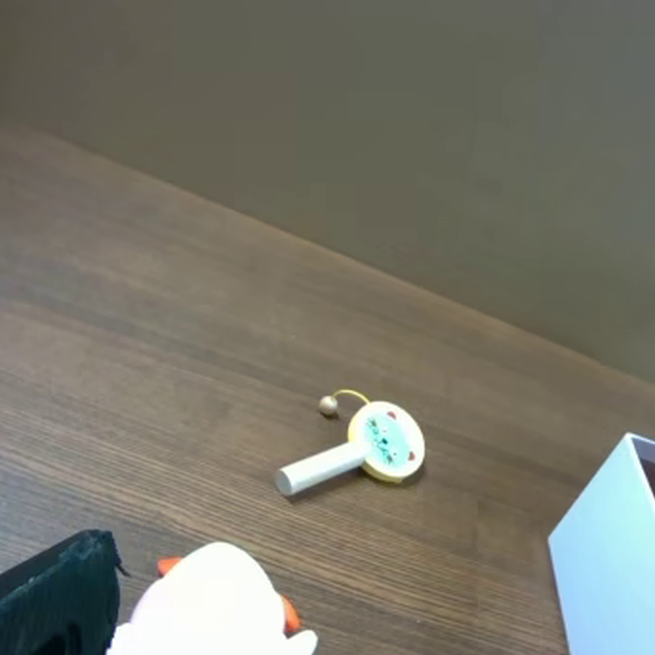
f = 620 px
> By how much should the gripper move forward to bring its tips level with the pink toy @ (202, 635)?
a) 14.8 cm
b) 7.2 cm
c) 3.5 cm
b
> Before grasping the pink toy @ (202, 635), what lateral and vertical alignment move is needed?
a) left 7.2 cm / up 10.7 cm
b) left 7.2 cm / down 10.7 cm
c) right 7.2 cm / up 10.7 cm
d) right 7.2 cm / down 10.7 cm
b
